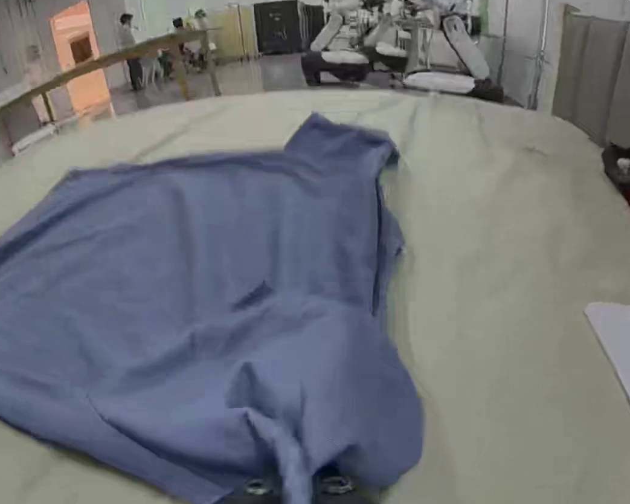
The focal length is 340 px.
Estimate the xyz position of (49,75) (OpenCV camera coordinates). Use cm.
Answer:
(-552.9, -418.1, 538.7)

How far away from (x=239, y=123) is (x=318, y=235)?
1.634ft

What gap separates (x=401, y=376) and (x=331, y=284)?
0.098m

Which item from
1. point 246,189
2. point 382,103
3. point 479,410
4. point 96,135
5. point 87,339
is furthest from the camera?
point 96,135

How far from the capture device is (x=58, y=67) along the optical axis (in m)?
5.353

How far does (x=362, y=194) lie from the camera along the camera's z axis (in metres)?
0.337

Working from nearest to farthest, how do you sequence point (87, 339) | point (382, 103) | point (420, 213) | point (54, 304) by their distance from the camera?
1. point (87, 339)
2. point (54, 304)
3. point (420, 213)
4. point (382, 103)

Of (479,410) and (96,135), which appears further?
(96,135)

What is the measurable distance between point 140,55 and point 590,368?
86.72 inches

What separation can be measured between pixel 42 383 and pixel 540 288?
417mm

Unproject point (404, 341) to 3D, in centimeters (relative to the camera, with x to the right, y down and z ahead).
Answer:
(6.2, 5.9, 22.3)

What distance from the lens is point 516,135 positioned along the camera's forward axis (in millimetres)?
618

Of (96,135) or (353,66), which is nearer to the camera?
(96,135)

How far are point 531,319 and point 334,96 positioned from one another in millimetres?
818

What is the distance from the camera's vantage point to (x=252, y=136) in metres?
0.602

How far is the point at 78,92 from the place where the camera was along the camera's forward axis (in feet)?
18.876

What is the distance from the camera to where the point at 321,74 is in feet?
11.233

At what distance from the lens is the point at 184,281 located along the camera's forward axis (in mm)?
278

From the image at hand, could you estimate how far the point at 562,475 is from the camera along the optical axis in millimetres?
135

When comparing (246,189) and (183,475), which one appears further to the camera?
(246,189)

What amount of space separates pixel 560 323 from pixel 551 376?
0.190 ft

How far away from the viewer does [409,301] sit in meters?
0.253

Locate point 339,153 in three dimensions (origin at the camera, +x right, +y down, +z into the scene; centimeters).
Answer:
(3.2, -13.0, 44.2)
